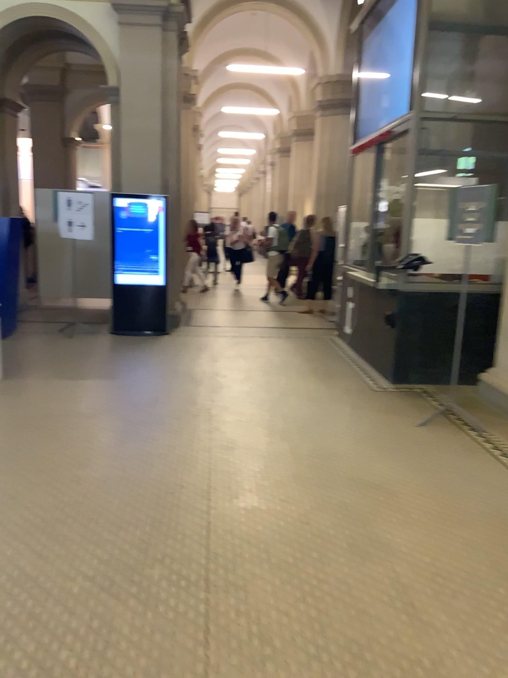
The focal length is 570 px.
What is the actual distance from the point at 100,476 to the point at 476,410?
9.91 ft

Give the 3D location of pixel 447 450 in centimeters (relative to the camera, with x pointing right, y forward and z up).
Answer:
(132, 383, -80)

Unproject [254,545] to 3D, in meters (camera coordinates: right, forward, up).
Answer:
(0.00, 2.63, -0.99)

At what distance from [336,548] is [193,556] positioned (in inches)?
26.1

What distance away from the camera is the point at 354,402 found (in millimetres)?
4836

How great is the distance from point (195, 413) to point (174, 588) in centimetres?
214

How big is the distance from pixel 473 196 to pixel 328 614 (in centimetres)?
315

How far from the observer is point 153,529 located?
8.97ft

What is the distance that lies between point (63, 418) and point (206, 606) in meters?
2.34

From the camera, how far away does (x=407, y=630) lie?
212 cm

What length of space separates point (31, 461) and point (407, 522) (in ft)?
7.25

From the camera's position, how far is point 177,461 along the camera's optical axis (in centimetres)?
352

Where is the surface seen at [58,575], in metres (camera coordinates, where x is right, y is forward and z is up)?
(-0.81, 2.37, -1.02)

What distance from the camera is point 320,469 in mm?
3494

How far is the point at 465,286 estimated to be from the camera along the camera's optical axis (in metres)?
4.25

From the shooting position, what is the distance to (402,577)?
243 cm

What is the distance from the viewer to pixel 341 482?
3.32 meters

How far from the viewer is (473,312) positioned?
14.9ft
